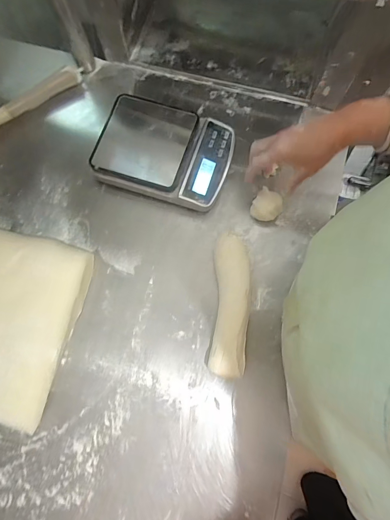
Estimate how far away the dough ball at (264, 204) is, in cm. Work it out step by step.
Edge pixels: (274, 191), (258, 221)
Actual span ≈ 5.6 cm
Apparent span = √((274 - 258)² + (221 - 191)²) = 34 px
Focal length ≈ 300 px
Depth = focal length · actual span / apparent span = 300 · 5.6 / 34 = 49.4 cm
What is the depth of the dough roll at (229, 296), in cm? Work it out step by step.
Edge pixels: (235, 234), (226, 378)
Actual span ≈ 22.1 cm
Apparent span = √((235 - 226)² + (378 - 234)²) = 144 px
Depth = focal length · actual span / apparent span = 300 · 22.1 / 144 = 46.0 cm
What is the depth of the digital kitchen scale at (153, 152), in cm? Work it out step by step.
Edge pixels: (100, 133), (228, 172)
Actual span ≈ 22.8 cm
Apparent span = √((228 - 100)² + (172 - 133)²) = 134 px
Depth = focal length · actual span / apparent span = 300 · 22.8 / 134 = 51.0 cm
